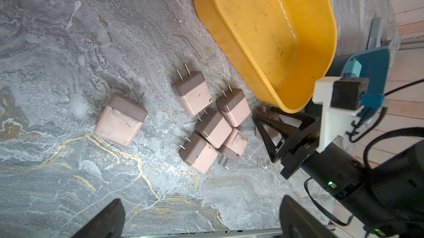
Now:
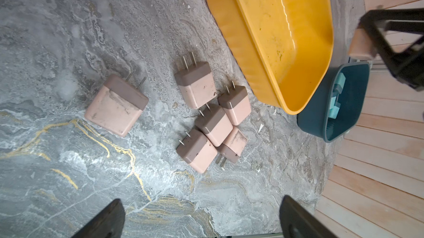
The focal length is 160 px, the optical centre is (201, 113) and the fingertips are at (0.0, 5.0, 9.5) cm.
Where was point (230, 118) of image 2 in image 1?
[228, 120]
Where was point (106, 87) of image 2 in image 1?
[109, 106]
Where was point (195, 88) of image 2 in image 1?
[190, 97]
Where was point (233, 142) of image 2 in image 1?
[234, 143]
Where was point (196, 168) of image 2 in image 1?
[197, 169]
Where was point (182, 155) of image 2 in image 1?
[183, 159]
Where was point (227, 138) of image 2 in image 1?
[227, 140]
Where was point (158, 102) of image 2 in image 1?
[158, 112]
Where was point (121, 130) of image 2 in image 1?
[125, 141]
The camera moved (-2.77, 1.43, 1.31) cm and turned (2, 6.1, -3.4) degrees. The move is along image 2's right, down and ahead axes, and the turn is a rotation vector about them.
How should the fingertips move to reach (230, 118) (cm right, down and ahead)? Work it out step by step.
In image 1: (228, 120)
Lens distortion: small
Corrected for the turn = (228, 120) rotated by (-2, -6.1, 3.4) degrees = (210, 127)
Parallax in x = 210 - 230 = -20 px
Pixels from centre = 210 - 201 = 9 px
Depth = (focal length * move right - pixels from centre * move ahead) / parallax = (160 * (-2.77) - 9 * 1.31) / (-20) = (-443.2 - 11.79) / (-20) = -454.99 / (-20) = 22.7 cm
Right of the camera = (x - centre x) * depth / focal length = (230 - 201) * 22.7 / 160 = 4.1 cm
Down from the camera = (y - centre y) * depth / focal length = (118 - 113) * 22.7 / 160 = 0.7 cm
From the fingertips = (right, down, depth) - fingertips = (4.1, 0.7, 22.7) - (0.0, 5.0, 9.5) = (4.1, -4.3, 13.2) cm
If I closed now, would that point be between the fingertips? no
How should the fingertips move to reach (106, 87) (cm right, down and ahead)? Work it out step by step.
In image 1: (109, 106)
Lens distortion: small
Corrected for the turn = (109, 106) rotated by (-2, -6.1, 3.4) degrees = (85, 105)
Parallax in x = 85 - 106 = -21 px
Pixels from centre = 85 - 201 = -116 px
Depth = (focal length * move right - pixels from centre * move ahead) / parallax = (160 * (-2.77) - (-116) * 1.31) / (-21) = (-443.2 - (-151.96)) / (-21) = -291.24 / (-21) = 13.9 cm
Right of the camera: about -8.3 cm
Down from the camera: about -2.1 cm
From the fingertips = (right, down, depth) - fingertips = (-8.3, -2.1, 13.9) - (0.0, 5.0, 9.5) = (-8.3, -7.1, 4.4) cm
If I closed now, would that point be between the fingertips? no
